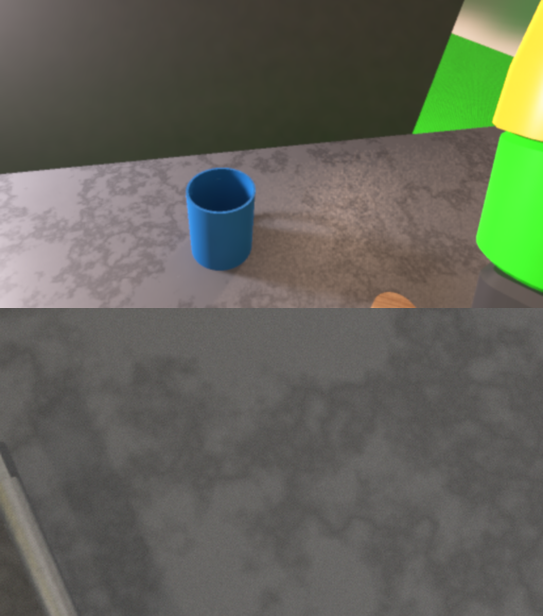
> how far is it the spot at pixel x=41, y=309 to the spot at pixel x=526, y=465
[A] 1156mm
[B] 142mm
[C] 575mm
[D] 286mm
B
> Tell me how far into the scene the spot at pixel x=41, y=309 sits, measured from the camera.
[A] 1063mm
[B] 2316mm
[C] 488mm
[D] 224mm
D
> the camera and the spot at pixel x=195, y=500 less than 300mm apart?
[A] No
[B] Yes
B
